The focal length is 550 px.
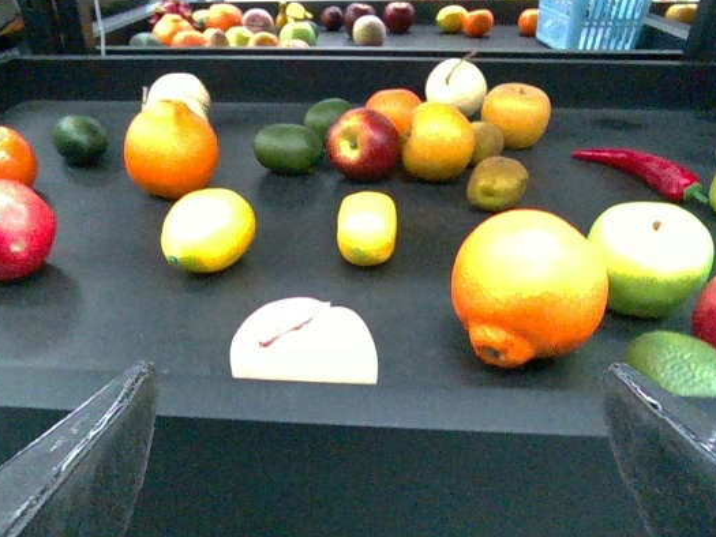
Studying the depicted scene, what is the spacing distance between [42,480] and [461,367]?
1.002 feet

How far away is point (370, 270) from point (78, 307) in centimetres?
23.6

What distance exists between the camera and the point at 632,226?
0.39 metres

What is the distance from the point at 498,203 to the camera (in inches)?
21.98

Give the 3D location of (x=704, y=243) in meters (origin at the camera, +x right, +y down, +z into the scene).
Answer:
(0.237, -0.017, 0.382)

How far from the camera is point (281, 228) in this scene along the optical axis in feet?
1.74

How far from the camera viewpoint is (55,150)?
699 mm

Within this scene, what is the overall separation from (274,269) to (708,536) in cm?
40.5

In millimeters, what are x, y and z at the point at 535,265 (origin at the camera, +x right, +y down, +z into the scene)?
(103, -2, 321)

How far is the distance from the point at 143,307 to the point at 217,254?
71mm

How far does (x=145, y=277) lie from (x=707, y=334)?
412 millimetres

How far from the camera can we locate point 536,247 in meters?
0.33

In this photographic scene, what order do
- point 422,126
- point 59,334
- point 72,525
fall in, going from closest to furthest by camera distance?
point 72,525 → point 59,334 → point 422,126

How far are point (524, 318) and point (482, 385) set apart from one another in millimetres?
50

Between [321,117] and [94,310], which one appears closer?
[94,310]

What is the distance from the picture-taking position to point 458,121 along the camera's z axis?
611 millimetres

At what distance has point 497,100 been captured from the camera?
704 millimetres

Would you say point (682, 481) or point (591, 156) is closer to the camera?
point (682, 481)

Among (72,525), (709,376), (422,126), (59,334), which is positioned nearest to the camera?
(72,525)

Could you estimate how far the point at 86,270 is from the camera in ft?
1.49

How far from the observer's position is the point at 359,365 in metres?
0.33

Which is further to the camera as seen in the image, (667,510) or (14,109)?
(14,109)

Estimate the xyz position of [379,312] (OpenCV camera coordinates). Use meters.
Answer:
(0.016, 0.033, 0.407)
